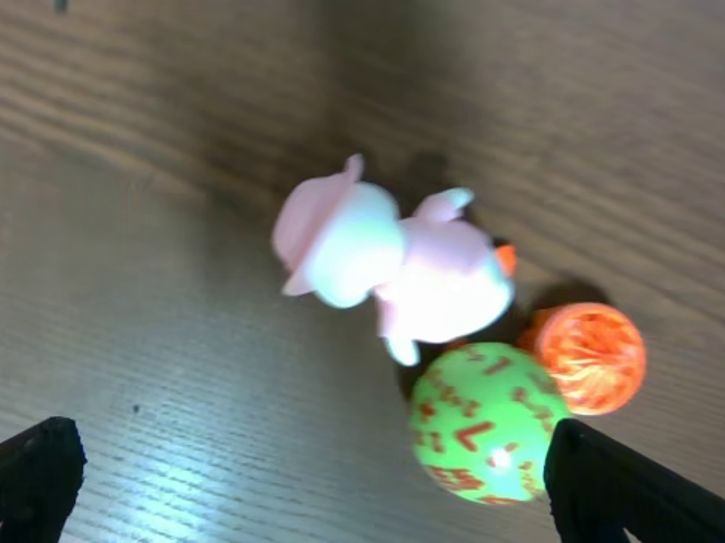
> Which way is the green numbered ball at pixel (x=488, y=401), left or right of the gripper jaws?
right
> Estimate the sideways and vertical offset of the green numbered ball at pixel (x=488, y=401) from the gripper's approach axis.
right 7 centimeters, down 5 centimeters
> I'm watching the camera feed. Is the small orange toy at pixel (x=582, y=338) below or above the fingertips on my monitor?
above
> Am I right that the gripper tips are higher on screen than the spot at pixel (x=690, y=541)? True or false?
true
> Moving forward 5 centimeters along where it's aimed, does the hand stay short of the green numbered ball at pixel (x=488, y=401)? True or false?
true
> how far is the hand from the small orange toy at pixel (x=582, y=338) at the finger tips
18 centimeters
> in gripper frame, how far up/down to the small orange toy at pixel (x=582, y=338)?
down 5 centimeters
